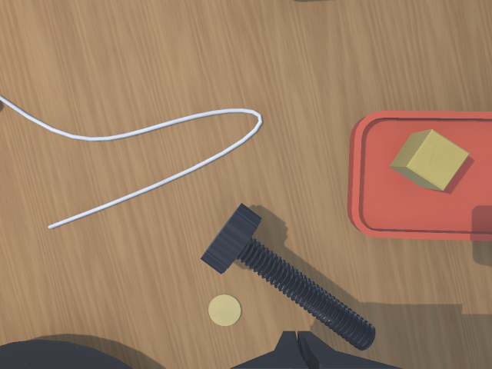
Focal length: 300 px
<question>gap between jaw tips and the tray at (411, 204)?
1. 1 inch
2. 6 inches
3. 11 inches
4. 3 inches</question>
<answer>2. 6 inches</answer>
<question>What is the depth gap between the gripper fingertips and the coin at (224, 310), along the approach direction only?
1. 7 inches
2. 4 inches</question>
<answer>2. 4 inches</answer>
<question>Is the coin at (224, 310) positioned to the left or right of the gripper in this frame?
1. left
2. right</question>
<answer>1. left</answer>
<question>What would it take, sideways and vertically, for the arm to point at the block at (429, 160)?
1. left: 4 inches and down: 3 inches
2. right: 4 inches and up: 3 inches
3. right: 4 inches and down: 3 inches
4. left: 4 inches and up: 3 inches</question>
<answer>2. right: 4 inches and up: 3 inches</answer>
<question>Say the depth of the bolt at (284, 277).
1. 6 inches
2. 8 inches
3. 12 inches
4. 17 inches</question>
<answer>2. 8 inches</answer>
<question>Distance of pixel (483, 91) from the gripper fingertips?
1. 45 inches
2. 15 inches
3. 9 inches
4. 26 inches</question>
<answer>3. 9 inches</answer>
